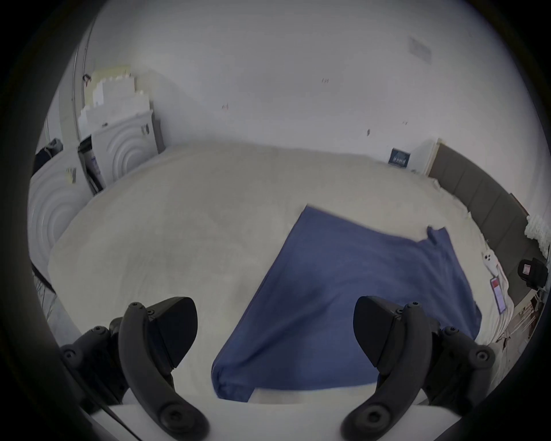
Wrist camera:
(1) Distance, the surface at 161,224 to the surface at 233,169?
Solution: Roughly 37.9 centimetres in a straight line.
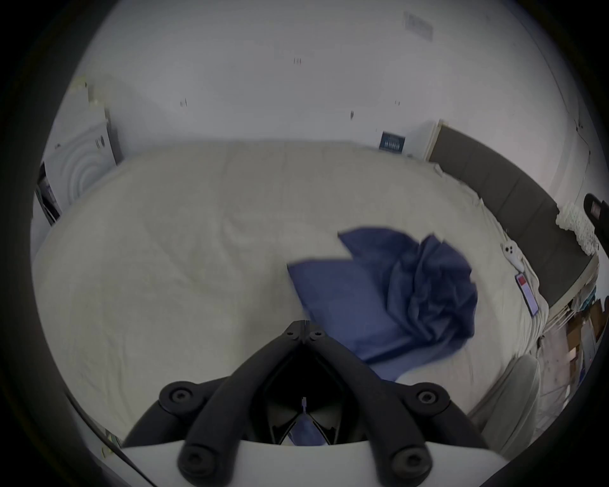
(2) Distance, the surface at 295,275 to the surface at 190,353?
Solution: Roughly 19.0 centimetres in a straight line.
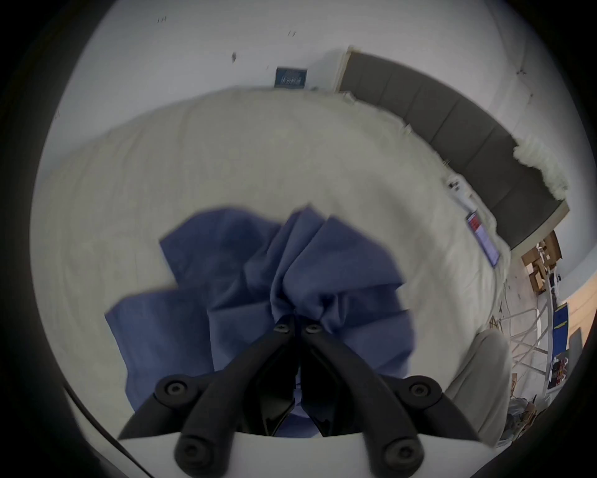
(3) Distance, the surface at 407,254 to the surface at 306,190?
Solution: Roughly 18.7 centimetres in a straight line.
